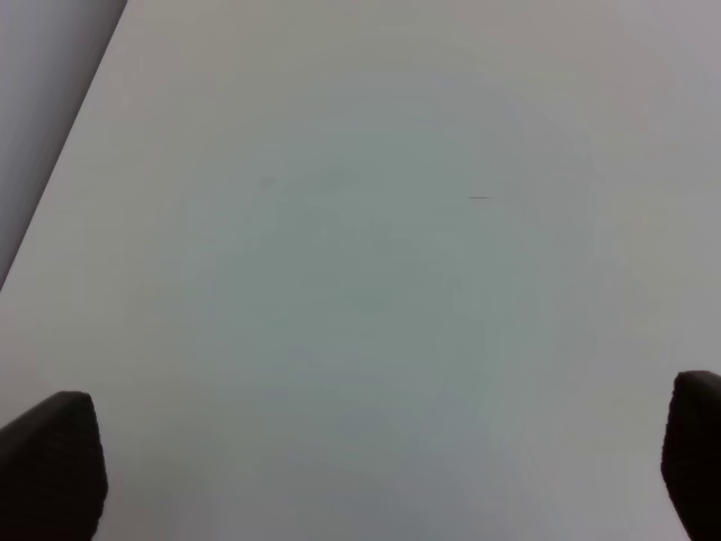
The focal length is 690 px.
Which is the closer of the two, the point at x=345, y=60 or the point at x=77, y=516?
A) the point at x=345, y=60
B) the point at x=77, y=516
B) the point at x=77, y=516
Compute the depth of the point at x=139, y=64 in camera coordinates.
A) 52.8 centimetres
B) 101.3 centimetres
A) 52.8 centimetres
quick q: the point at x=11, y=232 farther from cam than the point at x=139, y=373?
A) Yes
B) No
A) Yes
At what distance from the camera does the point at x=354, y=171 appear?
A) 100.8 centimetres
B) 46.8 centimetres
B) 46.8 centimetres
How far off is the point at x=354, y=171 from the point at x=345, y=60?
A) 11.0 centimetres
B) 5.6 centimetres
A) 11.0 centimetres
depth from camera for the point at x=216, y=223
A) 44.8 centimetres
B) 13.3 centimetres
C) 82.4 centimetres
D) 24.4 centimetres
A) 44.8 centimetres
